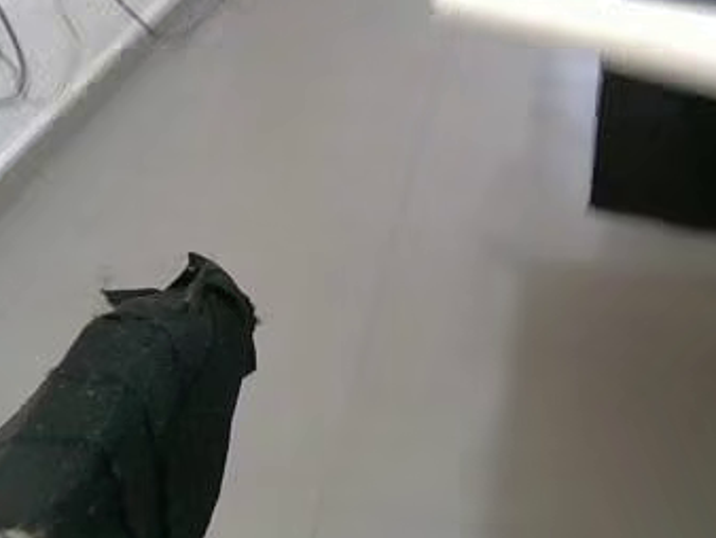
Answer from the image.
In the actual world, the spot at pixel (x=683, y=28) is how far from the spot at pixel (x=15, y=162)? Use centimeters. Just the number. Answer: 134.6
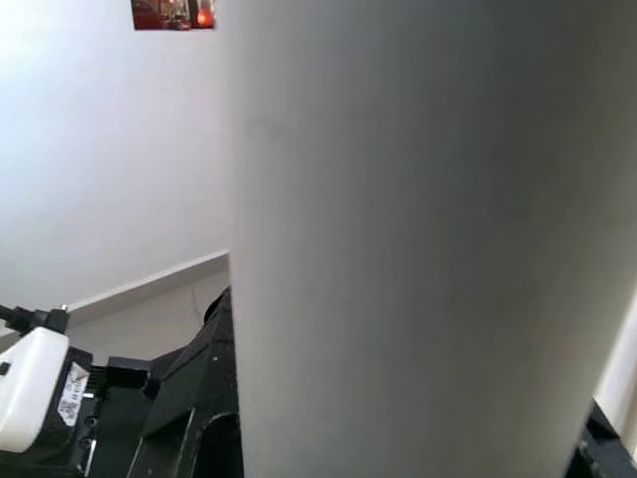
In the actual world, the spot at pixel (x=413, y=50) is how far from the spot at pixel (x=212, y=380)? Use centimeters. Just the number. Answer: 5.1
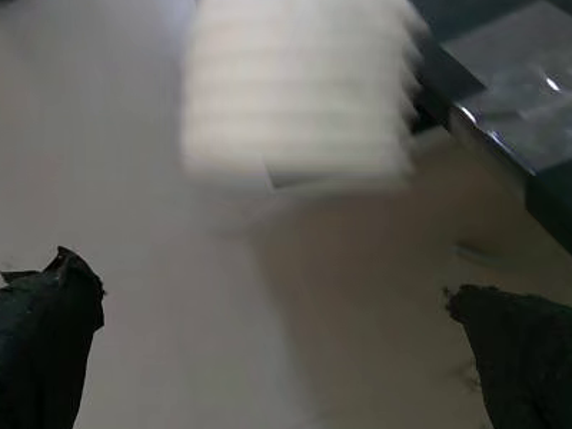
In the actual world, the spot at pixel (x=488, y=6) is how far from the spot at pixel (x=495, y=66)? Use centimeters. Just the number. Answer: 3.0
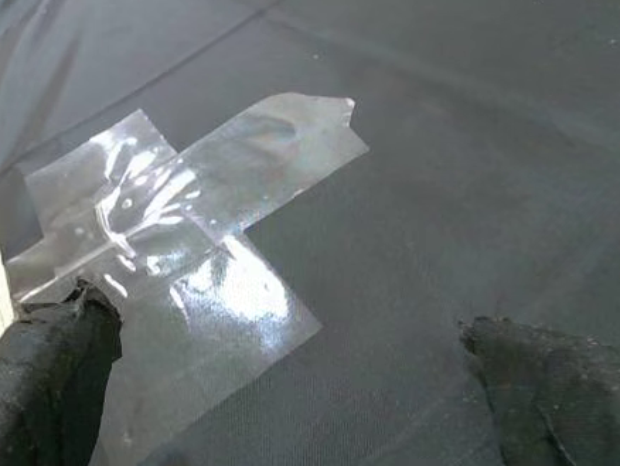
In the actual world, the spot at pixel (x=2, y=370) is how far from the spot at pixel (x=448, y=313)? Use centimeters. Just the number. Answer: 10.3
